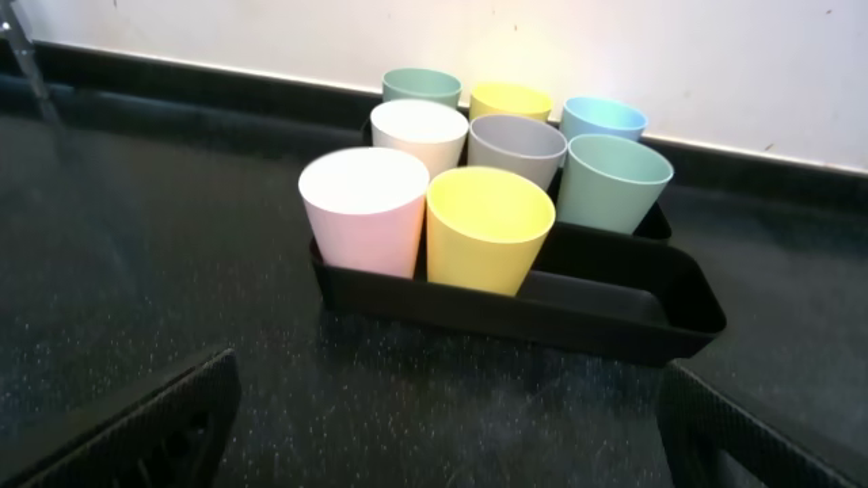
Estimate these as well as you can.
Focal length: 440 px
Prompt: narrower than 48 millimetres, the teal cup at column 610, row 197?
Response: Nope

Prompt: please estimate depth for the teal cup at column 610, row 197
Response: 303 millimetres

Prompt: 30 millimetres: is the yellow cup at column 490, row 208 wider than that?
Response: Yep

Prompt: What does the pink cup at column 362, row 185 measure across?
Response: 68 millimetres

